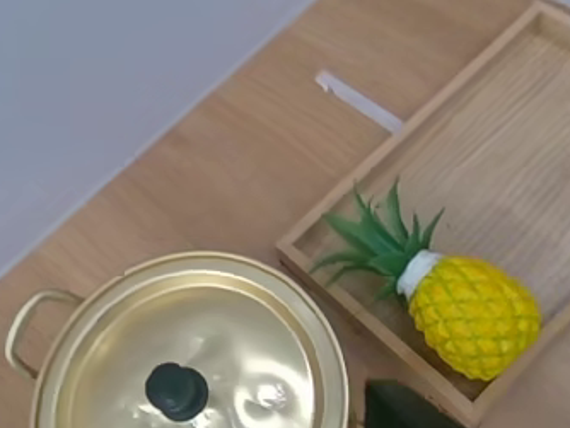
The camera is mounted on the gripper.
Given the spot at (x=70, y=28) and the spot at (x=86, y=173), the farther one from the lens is the spot at (x=86, y=173).
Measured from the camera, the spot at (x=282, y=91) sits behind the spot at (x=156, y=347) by 6.4 inches.
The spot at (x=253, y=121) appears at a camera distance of 20.1 inches.
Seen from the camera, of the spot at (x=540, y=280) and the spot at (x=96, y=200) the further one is the spot at (x=96, y=200).
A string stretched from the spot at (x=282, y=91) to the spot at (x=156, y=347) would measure 9.6 inches.
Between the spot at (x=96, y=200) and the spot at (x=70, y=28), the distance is 5.7 inches.
